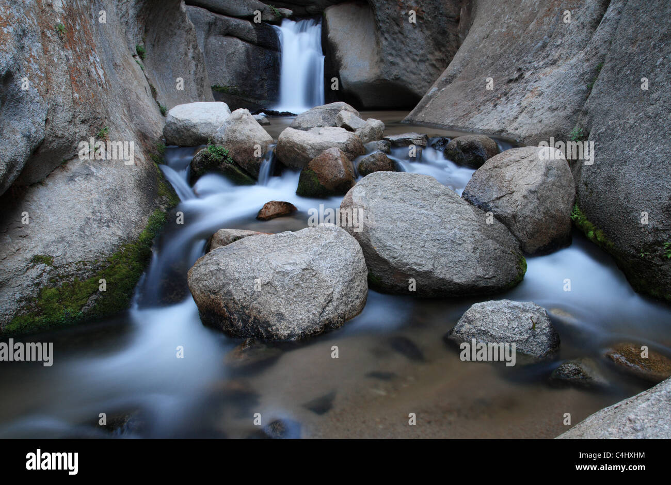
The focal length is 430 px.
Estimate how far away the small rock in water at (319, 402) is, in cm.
323.6
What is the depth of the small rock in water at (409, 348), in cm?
389.6
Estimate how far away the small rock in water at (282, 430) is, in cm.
303.7
